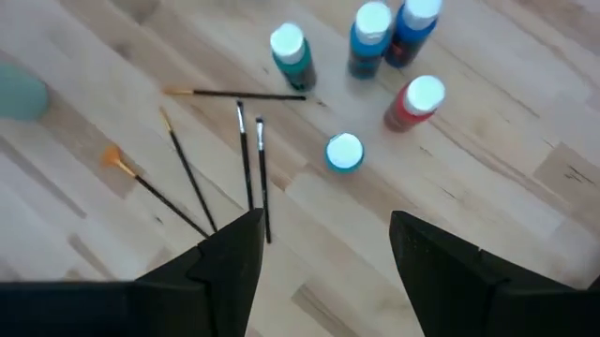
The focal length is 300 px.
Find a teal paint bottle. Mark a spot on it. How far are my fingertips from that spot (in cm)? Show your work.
Where the fingertips would meet: pixel (330, 221), depth ≈ 10.9 cm
Teal paint bottle: pixel (291, 47), depth ≈ 24.0 cm
Forward = object depth - fingertip depth = 24.0 - 10.9 = 13.1 cm
Right of the fingertips ≈ -1.8 cm
Down from the fingertips ≈ -11.6 cm
Total distance = √(forward² + right² + down²) = √(13.1² + (-1.8)² + (-11.6)²) = 17.6 cm
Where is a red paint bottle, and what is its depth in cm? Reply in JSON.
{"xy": [415, 104], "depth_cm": 22.9}
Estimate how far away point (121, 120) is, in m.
0.368
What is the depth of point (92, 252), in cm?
36.9
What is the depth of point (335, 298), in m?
0.330
